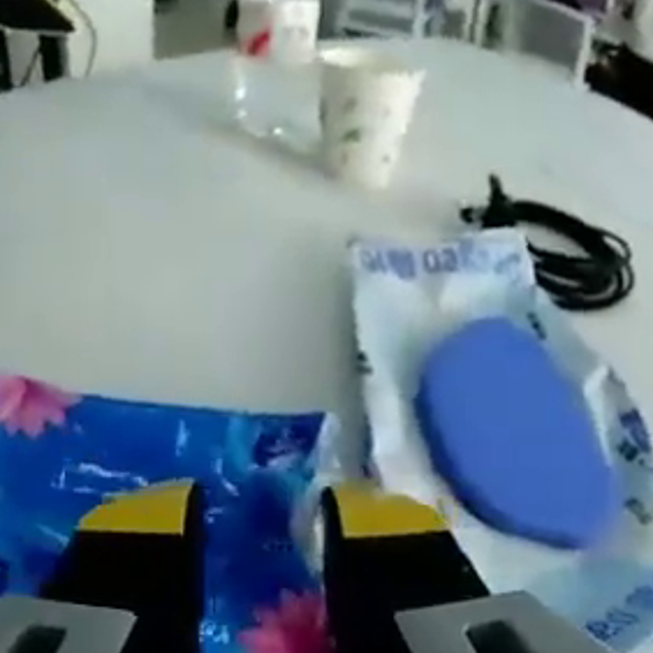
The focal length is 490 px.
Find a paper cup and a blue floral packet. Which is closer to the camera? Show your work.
Paper cup: pixel (371, 91), depth ≈ 27.7 cm
Blue floral packet: pixel (10, 478), depth ≈ 12.7 cm
Comparison: 12.7 < 27.7
Closer: blue floral packet
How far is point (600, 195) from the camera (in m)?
0.352
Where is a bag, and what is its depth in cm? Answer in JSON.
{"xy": [417, 283], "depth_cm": 22.0}
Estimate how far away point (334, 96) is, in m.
0.291
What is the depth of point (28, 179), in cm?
30.3
